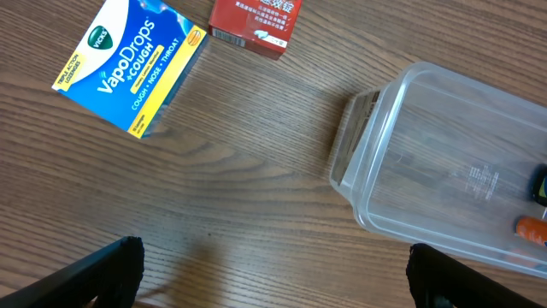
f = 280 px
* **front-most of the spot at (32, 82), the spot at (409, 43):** the spot at (32, 82)
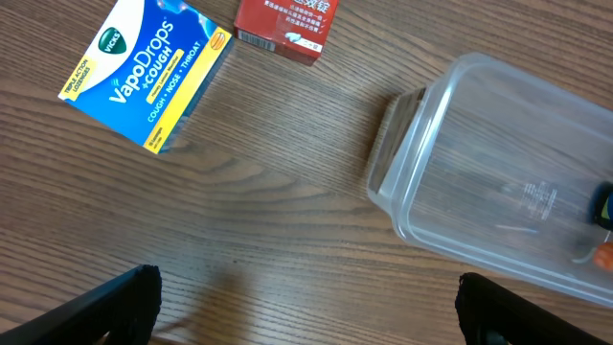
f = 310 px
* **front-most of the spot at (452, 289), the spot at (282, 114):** the spot at (282, 114)
